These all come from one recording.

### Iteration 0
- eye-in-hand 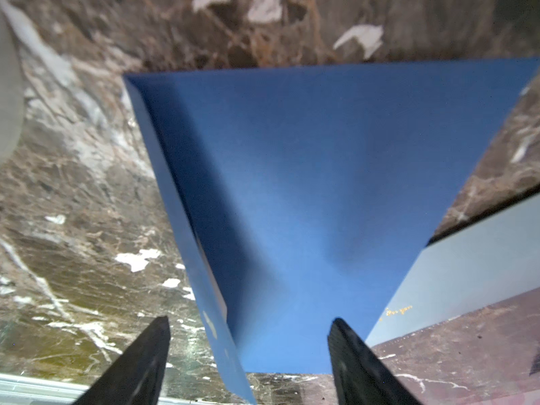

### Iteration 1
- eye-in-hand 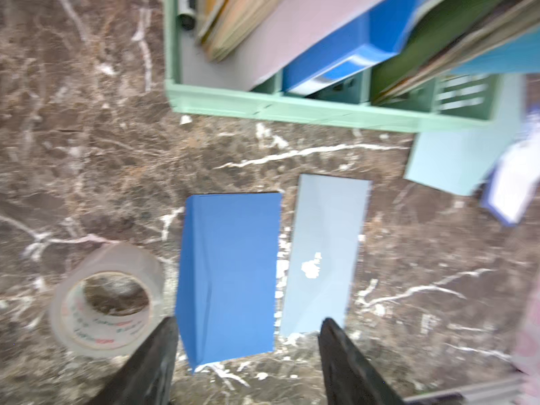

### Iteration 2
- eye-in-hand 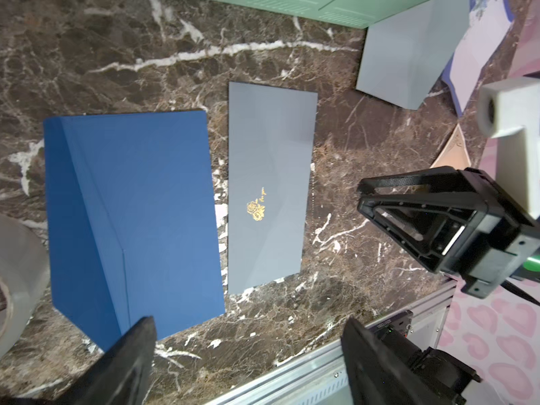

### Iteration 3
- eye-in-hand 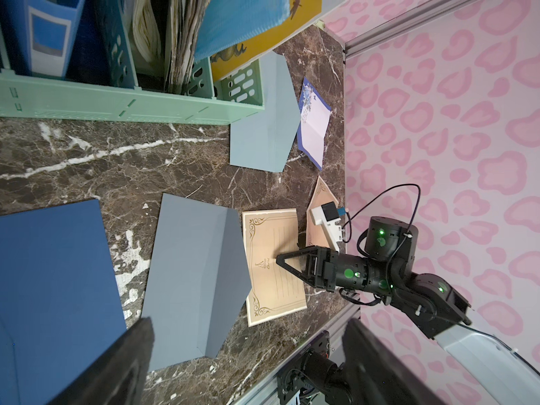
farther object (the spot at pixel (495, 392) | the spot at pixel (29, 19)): spot at pixel (495, 392)
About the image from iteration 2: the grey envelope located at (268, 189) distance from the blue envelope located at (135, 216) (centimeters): 14.0
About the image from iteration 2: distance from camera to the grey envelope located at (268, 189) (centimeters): 26.3
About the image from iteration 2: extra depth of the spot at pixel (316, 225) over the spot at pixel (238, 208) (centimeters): 7.4
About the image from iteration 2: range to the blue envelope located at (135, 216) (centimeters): 19.5
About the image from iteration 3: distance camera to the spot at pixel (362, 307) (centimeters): 79.1
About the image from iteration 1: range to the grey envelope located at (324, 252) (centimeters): 33.1
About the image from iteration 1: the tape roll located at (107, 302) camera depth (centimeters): 24.4
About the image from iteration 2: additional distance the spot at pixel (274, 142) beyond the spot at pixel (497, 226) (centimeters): 7.7
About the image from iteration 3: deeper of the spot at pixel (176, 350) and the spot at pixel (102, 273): spot at pixel (176, 350)
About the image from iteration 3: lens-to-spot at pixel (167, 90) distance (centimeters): 24.0
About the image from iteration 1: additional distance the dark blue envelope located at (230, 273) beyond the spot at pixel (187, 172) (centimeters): 4.0
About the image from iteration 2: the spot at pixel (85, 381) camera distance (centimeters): 5.9
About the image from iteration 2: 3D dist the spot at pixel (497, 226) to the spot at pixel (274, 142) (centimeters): 18.8
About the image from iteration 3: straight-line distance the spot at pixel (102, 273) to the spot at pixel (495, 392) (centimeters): 50.1
